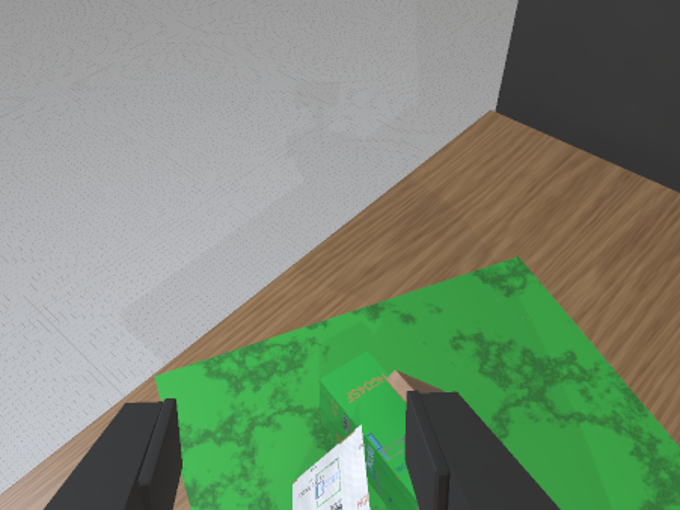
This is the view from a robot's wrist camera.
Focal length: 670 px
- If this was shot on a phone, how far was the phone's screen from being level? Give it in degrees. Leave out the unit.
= 43
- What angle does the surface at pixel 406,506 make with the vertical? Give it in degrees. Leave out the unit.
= 0
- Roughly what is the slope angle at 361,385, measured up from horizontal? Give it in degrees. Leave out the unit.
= 0
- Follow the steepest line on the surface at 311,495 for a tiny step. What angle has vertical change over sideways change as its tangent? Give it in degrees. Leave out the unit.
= 59
